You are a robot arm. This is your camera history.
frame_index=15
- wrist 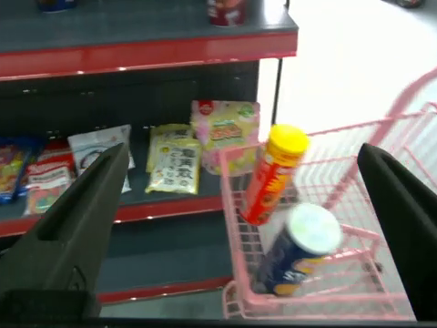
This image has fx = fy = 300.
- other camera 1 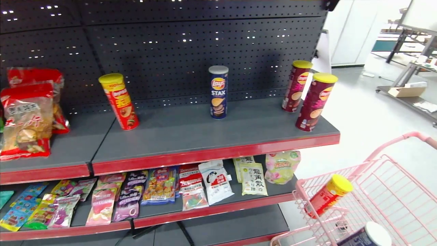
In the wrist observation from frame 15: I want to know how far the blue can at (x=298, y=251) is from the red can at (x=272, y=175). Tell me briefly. Somewhere around 174 millimetres.
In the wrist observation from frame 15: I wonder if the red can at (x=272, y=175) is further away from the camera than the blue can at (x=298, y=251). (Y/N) Y
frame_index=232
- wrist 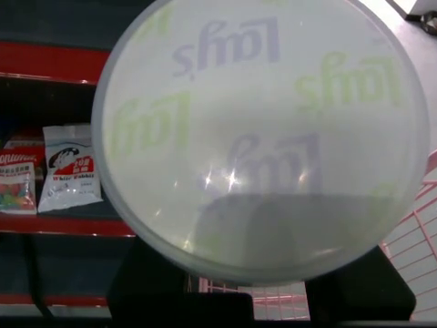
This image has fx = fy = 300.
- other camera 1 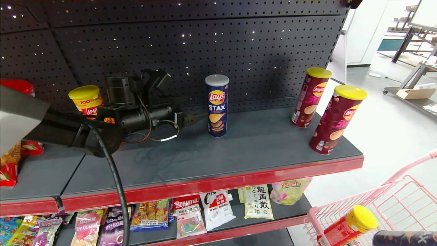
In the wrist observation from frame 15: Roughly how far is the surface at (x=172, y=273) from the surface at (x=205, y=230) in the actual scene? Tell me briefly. They're about 194 millimetres apart.
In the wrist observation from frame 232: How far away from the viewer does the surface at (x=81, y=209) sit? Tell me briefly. Looks like 663 millimetres.
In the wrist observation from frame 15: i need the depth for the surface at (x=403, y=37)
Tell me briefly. About 2703 millimetres.
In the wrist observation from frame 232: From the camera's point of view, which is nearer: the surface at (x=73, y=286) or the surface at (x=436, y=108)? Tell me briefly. The surface at (x=73, y=286) is the nearer one.
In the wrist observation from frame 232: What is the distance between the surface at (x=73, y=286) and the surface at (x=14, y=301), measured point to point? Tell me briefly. Around 186 millimetres, point to point.
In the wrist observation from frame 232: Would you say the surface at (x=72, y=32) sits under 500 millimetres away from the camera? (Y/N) Y
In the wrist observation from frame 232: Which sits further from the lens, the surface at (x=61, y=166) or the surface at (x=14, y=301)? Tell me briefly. The surface at (x=14, y=301) is deeper.
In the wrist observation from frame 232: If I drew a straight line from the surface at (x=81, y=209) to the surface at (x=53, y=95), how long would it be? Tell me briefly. That's roughly 316 millimetres.
